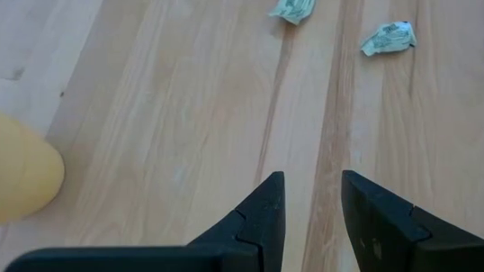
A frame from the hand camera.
Operator: From the camera's view, which side of the pale green-and-white packet located at <294, 8> should you push, left or right, to slide it away from the yellow cup?
Robot: Left.
Operator: Asked which side of the pale green-and-white packet located at <294, 8> the yellow cup is on, which answer would be a lie, right or left?
Robot: Right.
